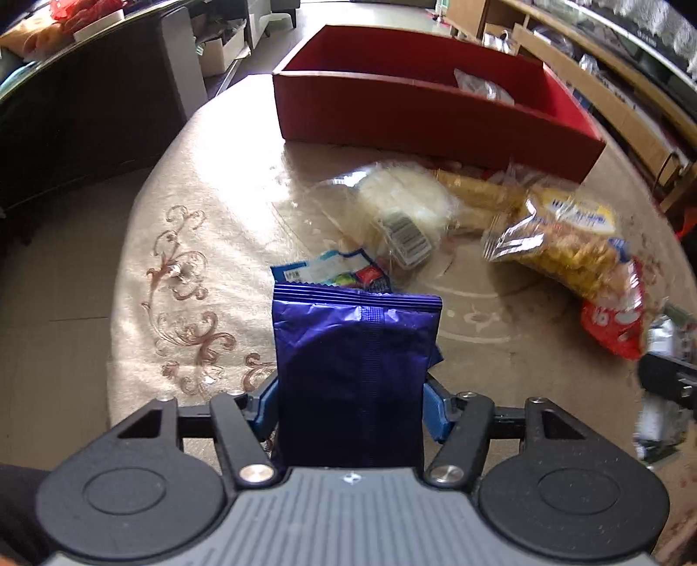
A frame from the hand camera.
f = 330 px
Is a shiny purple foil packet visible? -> Yes
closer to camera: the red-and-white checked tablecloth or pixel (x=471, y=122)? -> Can't see any red-and-white checked tablecloth
